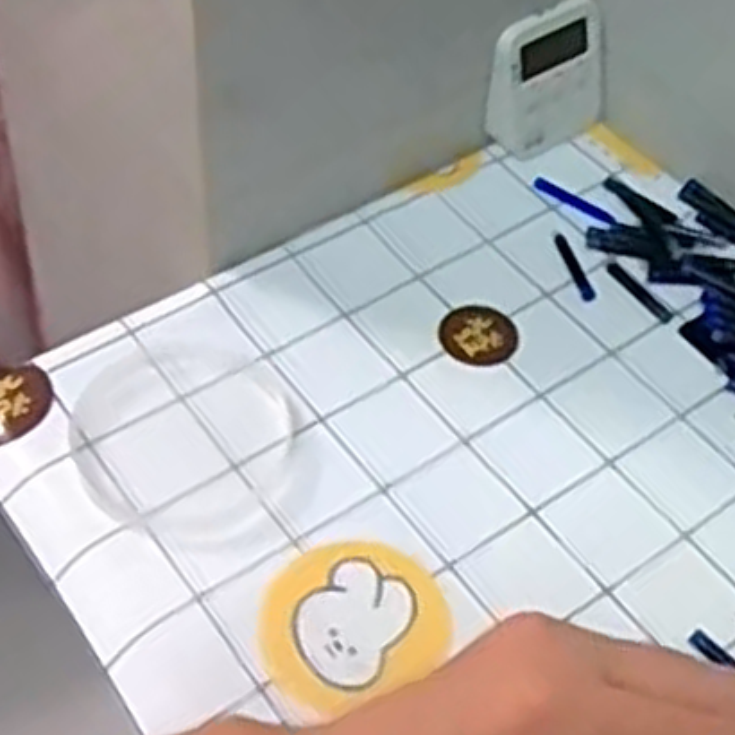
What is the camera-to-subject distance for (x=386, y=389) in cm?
61.6

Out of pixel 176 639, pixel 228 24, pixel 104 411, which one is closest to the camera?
pixel 176 639

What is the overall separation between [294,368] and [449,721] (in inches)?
11.89

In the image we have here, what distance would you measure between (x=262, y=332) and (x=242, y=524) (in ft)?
0.364

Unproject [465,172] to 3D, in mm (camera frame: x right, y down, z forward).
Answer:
(57, -113, 723)

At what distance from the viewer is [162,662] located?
523mm

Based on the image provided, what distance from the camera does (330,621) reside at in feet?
1.755

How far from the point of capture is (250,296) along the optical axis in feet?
2.115

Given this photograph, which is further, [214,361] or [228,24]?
[228,24]

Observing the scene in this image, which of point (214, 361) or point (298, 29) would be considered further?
point (298, 29)

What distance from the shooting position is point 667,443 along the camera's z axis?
608 millimetres

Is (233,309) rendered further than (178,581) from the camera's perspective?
Yes

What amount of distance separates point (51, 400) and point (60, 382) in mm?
11

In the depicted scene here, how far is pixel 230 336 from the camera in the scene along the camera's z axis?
62.3 centimetres

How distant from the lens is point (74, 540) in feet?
1.820

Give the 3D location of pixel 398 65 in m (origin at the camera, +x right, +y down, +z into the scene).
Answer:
(0.019, -0.180, 0.737)

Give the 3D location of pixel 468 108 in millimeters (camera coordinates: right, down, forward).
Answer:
(59, -150, 716)

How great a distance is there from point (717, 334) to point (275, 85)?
0.286 metres

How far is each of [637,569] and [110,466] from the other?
241 mm

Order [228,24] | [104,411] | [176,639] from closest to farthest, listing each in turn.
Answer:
[176,639], [104,411], [228,24]

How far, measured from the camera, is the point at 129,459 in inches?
22.87

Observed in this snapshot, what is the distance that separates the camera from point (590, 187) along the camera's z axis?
72.2 cm
